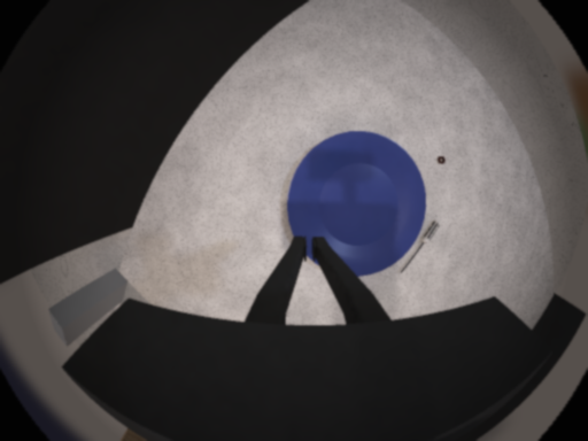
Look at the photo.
> If the gripper moves 87 mm in the direction it points, is it still short of the plate near x=358, y=200, or not? Return JSON.
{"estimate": true}
> If the gripper moves 100 mm in the direction it points, is it still short of the screwdriver near x=426, y=238, or not? Return JSON.
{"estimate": true}
> If the gripper moves 370 mm in the direction it points, is it still short of the spot at x=405, y=246, or not? Return JSON.
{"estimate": false}
> If the gripper moves 400 mm in the direction it points, is it still short of the spot at x=451, y=271, or not? Return JSON.
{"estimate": false}
